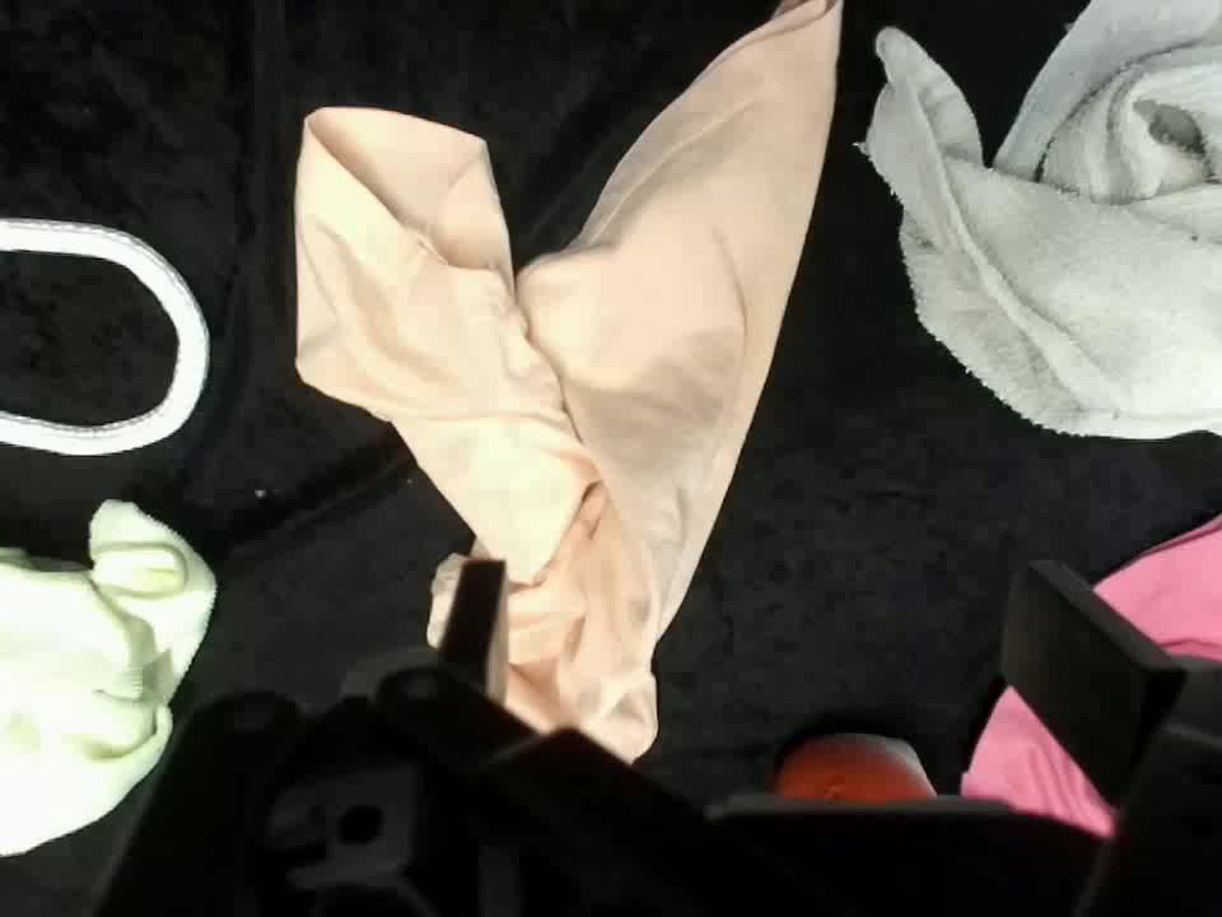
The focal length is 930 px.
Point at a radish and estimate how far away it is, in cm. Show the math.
Location: (852, 769)
Endpoints: (779, 769), (923, 769)
Apparent size = 923 - 779 = 144 px
Real size ≈ 6.9 cm
Depth = focal length · real size / apparent size = 930 · 6.9 / 144 = 44.6 cm
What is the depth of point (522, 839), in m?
0.088
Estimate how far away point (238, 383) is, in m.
0.432
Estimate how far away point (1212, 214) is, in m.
0.345
